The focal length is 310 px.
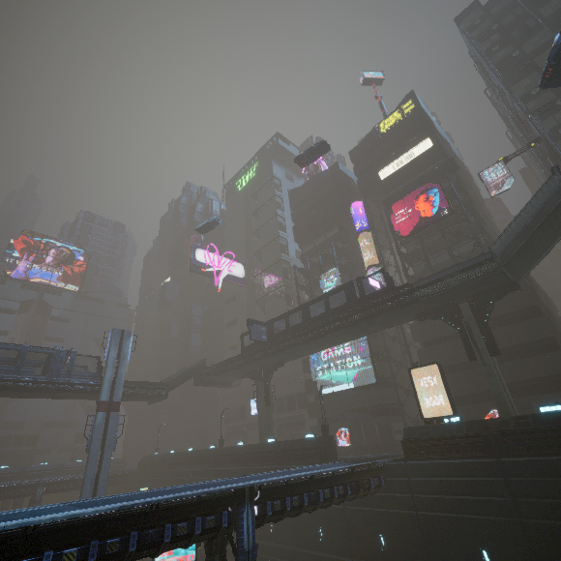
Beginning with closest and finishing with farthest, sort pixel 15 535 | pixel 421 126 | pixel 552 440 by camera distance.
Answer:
pixel 15 535 < pixel 552 440 < pixel 421 126

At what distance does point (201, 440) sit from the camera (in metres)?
67.2

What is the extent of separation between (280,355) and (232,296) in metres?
38.8

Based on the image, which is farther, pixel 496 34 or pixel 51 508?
pixel 496 34

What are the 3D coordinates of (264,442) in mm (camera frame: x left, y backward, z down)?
(1897, -37369, 19187)

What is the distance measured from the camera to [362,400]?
37594 mm

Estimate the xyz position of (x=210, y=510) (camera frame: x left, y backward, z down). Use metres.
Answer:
(3.11, -14.00, 10.16)

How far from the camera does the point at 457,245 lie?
35.4 meters

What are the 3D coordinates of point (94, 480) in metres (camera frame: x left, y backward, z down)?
(17.75, -29.89, 18.97)

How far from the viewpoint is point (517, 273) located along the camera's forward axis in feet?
77.6

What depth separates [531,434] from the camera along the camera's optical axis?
716 inches

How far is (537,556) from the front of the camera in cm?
1667

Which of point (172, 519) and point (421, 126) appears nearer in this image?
point (172, 519)

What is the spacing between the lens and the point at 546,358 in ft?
86.5

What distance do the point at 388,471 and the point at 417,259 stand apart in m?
24.1

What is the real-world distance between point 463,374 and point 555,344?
7.75 metres

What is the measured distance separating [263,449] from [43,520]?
87.3 feet

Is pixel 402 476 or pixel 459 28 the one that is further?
pixel 459 28

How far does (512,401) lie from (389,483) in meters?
10.5

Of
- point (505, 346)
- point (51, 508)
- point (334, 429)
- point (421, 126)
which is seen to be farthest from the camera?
point (421, 126)

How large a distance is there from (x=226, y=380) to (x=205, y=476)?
42.8ft

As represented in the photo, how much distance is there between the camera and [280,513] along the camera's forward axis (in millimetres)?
16671

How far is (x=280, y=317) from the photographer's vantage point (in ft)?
122
